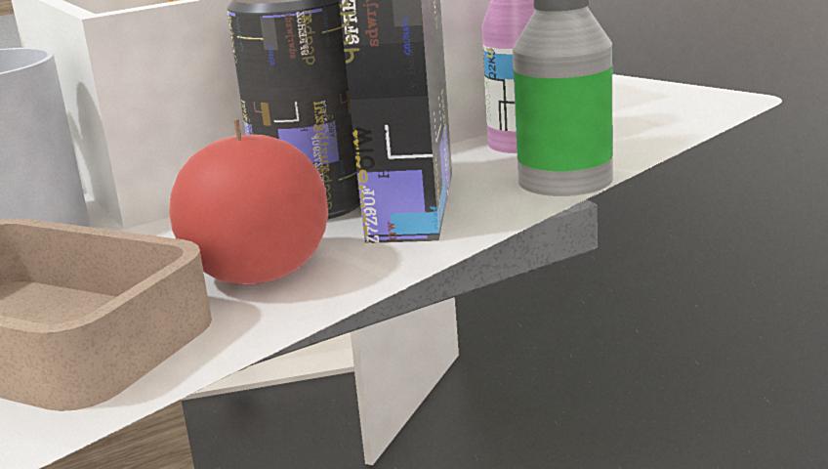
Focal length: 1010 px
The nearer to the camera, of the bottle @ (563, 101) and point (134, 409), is point (134, 409).
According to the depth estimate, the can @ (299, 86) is 0.53 meters from the camera.
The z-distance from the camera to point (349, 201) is 0.57 meters.
